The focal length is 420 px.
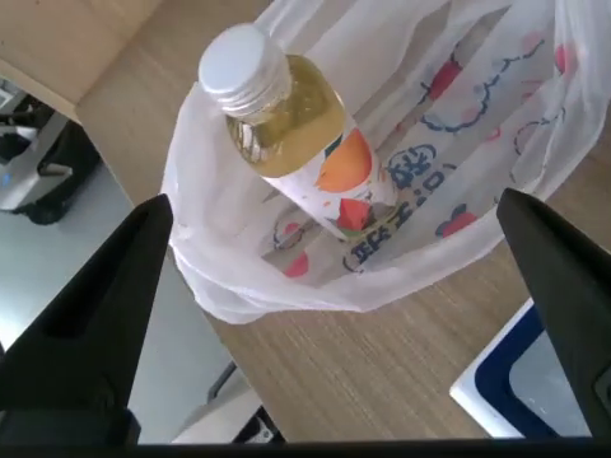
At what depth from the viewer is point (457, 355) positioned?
0.887 ft

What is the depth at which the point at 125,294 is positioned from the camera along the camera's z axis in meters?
0.088

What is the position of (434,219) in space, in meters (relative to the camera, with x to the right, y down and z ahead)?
(0.094, -0.007, 0.304)

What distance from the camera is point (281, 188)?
0.235 m

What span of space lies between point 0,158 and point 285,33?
78.08 inches

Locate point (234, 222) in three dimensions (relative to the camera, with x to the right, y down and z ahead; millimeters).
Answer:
(-60, -6, 353)

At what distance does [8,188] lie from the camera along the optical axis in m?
1.621

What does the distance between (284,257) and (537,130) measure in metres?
0.208

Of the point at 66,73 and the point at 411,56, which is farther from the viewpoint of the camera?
the point at 66,73

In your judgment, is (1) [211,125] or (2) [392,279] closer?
(2) [392,279]

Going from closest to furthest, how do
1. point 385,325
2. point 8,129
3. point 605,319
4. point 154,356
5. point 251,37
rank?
point 605,319 < point 251,37 < point 385,325 < point 154,356 < point 8,129

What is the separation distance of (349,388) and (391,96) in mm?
237

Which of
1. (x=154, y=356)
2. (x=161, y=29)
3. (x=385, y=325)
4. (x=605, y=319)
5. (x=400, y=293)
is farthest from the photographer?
(x=154, y=356)

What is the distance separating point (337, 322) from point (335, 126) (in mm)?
159

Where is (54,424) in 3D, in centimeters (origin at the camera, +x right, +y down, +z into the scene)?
(-3.8, 3.0, 6.2)

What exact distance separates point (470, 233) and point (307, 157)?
113mm

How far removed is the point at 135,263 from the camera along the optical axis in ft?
0.304

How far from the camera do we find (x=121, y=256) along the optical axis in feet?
0.298

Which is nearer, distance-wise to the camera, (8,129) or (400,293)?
(400,293)

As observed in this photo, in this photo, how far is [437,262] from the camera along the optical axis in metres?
0.253

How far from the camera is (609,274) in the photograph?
0.275 feet

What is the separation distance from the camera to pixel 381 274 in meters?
0.265

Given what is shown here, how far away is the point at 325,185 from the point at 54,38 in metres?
0.494
